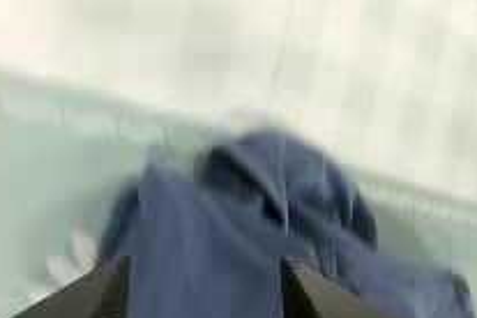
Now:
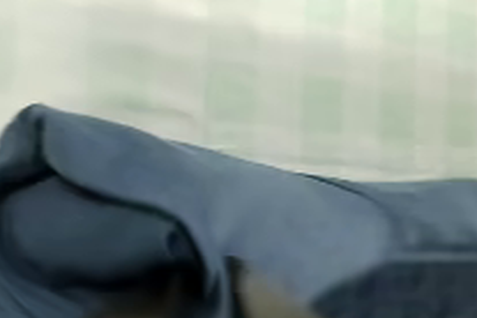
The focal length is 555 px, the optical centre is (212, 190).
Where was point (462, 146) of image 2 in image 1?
out of view
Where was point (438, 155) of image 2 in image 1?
out of view
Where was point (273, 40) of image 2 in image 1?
out of view
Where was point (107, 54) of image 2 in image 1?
out of view
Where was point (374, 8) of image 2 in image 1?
out of view
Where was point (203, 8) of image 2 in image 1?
out of view
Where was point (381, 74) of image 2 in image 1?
out of view
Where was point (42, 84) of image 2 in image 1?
out of view
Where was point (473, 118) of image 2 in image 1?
out of view
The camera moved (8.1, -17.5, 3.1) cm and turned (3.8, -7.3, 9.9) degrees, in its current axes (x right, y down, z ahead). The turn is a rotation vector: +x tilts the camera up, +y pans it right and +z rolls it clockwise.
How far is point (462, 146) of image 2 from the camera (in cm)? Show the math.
Match in image 1: out of view, so can't triangulate
Depth by eye ≈ 47.6 cm
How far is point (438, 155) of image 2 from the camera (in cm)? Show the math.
Match in image 1: out of view, so can't triangulate
Depth by eye ≈ 46.1 cm
